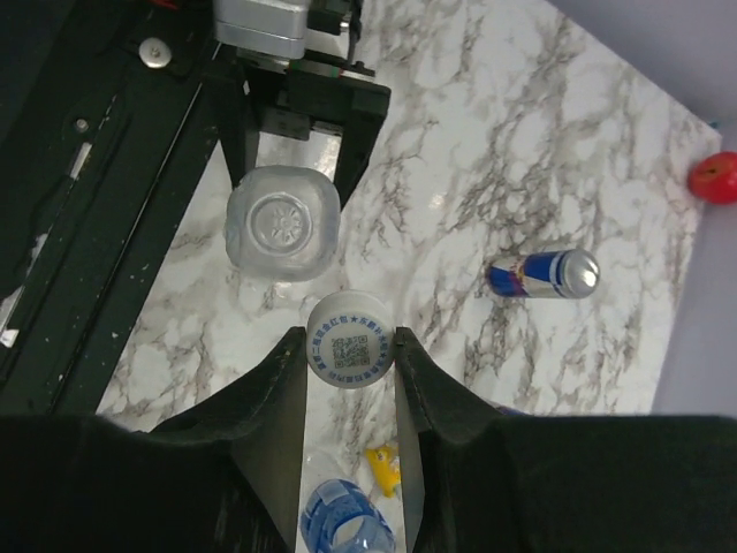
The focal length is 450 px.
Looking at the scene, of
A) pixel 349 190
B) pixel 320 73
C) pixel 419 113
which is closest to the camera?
pixel 320 73

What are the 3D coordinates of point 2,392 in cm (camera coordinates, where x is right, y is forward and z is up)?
(-33.1, 40.2, -10.2)

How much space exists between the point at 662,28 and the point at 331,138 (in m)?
0.532

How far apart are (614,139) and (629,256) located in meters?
0.174

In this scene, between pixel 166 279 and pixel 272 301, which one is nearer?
pixel 166 279

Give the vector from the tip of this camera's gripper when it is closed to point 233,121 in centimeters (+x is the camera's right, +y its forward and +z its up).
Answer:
(-7.9, 12.8, 11.6)

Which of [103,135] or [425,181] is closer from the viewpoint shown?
[103,135]

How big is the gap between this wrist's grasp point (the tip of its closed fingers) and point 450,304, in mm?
426

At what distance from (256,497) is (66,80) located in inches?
19.48

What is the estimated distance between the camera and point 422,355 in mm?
116

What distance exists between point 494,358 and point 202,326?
357mm

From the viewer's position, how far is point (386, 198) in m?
0.535

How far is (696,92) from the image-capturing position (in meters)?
0.739

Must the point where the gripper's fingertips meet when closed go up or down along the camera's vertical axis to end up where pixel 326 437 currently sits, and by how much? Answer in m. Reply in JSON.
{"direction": "down", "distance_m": 0.157}

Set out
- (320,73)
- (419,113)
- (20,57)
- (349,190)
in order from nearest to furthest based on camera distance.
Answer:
(320,73) < (349,190) < (20,57) < (419,113)

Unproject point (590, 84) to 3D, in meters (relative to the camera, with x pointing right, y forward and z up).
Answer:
(0.318, 0.651, 0.282)

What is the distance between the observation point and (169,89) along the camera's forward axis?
0.455 m

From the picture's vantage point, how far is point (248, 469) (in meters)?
0.066

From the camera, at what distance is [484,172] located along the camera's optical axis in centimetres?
58.4

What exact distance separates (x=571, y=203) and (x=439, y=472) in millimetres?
659

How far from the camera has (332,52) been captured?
0.231 metres

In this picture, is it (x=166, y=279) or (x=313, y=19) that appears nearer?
(x=313, y=19)

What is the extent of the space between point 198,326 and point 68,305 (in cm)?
11.8

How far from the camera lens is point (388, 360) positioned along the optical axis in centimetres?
14.9

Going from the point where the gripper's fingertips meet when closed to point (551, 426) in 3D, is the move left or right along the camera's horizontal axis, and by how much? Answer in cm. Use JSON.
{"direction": "right", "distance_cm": 1.9}

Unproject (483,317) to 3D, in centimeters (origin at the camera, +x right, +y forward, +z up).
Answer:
(14.2, 57.8, -4.9)

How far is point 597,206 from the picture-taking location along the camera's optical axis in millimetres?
650
